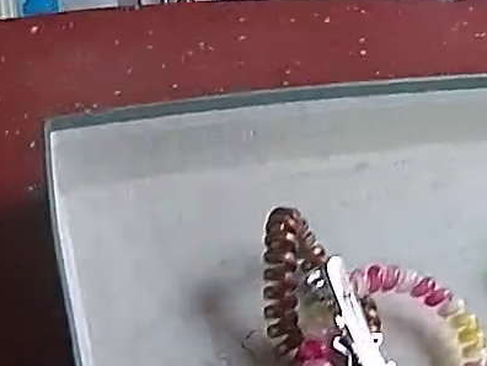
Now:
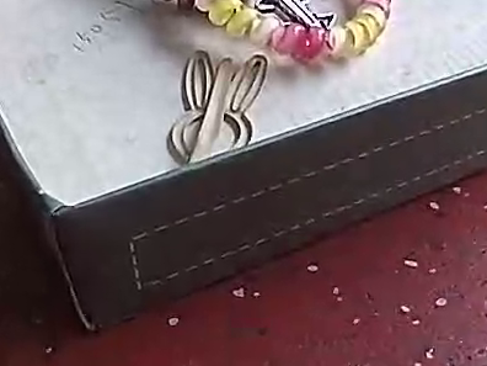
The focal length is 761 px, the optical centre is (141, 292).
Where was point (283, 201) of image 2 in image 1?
out of view
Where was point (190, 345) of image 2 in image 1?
out of view
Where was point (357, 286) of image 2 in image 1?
out of view
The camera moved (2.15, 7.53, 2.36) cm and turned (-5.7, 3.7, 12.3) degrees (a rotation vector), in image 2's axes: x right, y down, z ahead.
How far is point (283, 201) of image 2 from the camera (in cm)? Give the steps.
Same point in image 1: out of view, so can't triangulate
Depth by eye: about 14.5 cm
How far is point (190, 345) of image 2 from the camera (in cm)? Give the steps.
Same point in image 1: out of view, so can't triangulate
Depth by eye: about 15.1 cm
